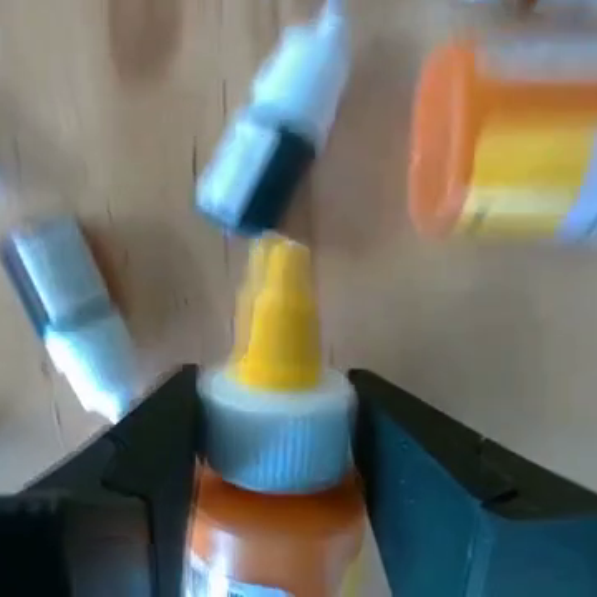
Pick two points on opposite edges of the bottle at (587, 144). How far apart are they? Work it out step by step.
Physical size ≈ 3.4 cm
Edge pixels: (587, 35), (587, 241)
Size in the image = 241 − 35 = 206 px
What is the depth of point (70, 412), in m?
0.13
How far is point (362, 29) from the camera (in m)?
0.12
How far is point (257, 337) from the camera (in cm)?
8.9
